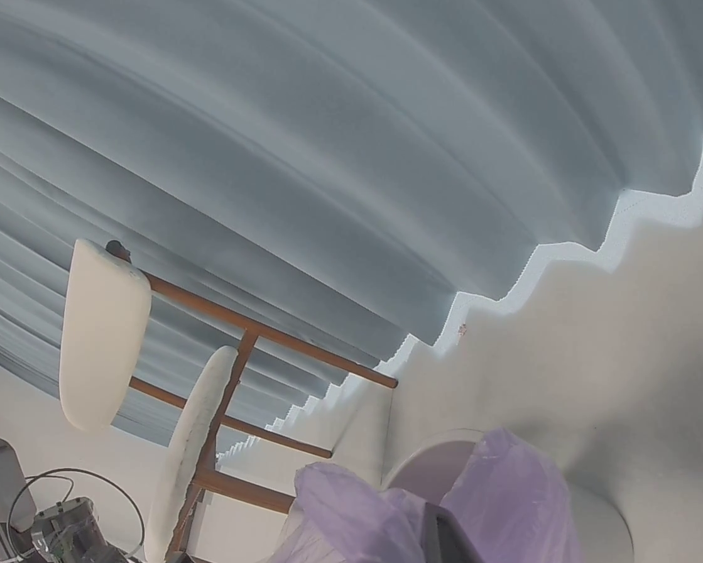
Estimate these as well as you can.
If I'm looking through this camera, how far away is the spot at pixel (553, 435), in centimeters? 36.4 centimeters
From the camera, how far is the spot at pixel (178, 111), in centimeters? 54.1 centimeters
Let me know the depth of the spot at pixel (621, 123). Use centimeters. 37.1 centimeters
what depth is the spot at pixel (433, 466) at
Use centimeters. 28.8 centimeters
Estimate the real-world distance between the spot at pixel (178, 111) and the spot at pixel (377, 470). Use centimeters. 81.5 centimeters
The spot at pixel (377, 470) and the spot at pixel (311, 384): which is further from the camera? the spot at pixel (311, 384)
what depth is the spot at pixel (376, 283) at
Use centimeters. 64.7 centimeters
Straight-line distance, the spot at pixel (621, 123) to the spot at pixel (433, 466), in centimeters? 54.8 centimeters
